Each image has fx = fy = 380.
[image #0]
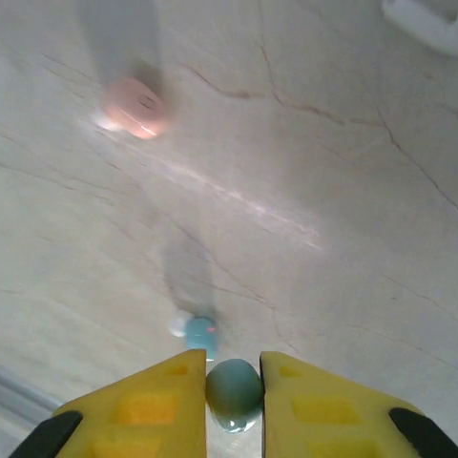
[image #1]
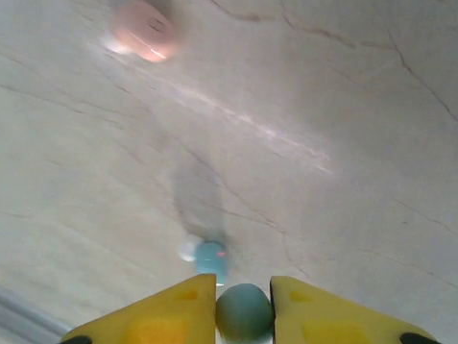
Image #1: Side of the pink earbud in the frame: left.
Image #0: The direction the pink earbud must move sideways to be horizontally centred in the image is right.
